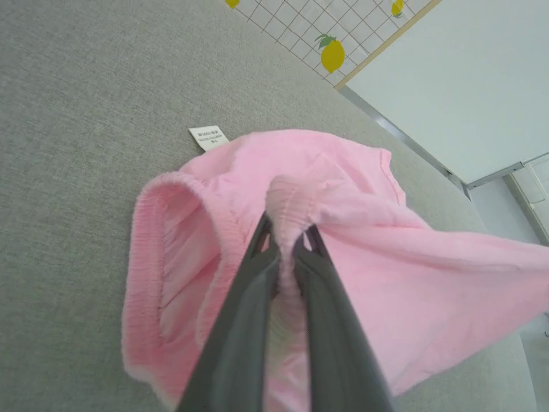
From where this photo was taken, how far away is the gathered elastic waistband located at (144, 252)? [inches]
The gathered elastic waistband located at (144, 252) sits about 6.1 in away.
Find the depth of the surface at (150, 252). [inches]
I'd estimate 6.2 in.
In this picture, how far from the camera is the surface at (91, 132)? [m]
Somewhere near 0.161 m.
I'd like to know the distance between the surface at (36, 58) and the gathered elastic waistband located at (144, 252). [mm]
That's roughly 131 mm.
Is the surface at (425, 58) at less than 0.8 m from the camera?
nope
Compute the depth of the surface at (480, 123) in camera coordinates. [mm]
That's 1236 mm.
